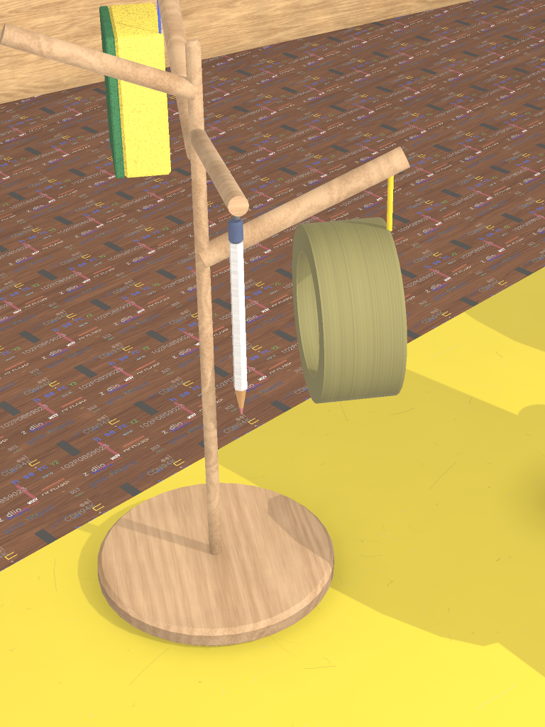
- camera distance the spot at pixel column 40, row 285 minus the pencil at pixel column 238, row 309: 7.4 ft
- spatial distance the spot at pixel column 53, row 483 to the pencil at pixel column 238, row 309: 5.8 ft
- the spot at pixel column 53, row 483-the sponge at pixel column 133, row 102 closer to camera: The sponge at pixel column 133, row 102
- farther from camera (the spot at pixel column 538, row 329 vs the spot at pixel column 153, row 478): The spot at pixel column 153, row 478
- Euclidean distance the sponge at pixel column 133, row 102 to the spot at pixel column 40, row 285: 6.6 ft
- 3D distance between the spot at pixel column 382, row 268 and the spot at pixel column 78, row 503: 5.2 ft
- closer to camera (the spot at pixel column 78, row 503 vs the spot at pixel column 382, row 268): The spot at pixel column 382, row 268
- depth reading for the spot at pixel column 392, row 445: 3.6 ft
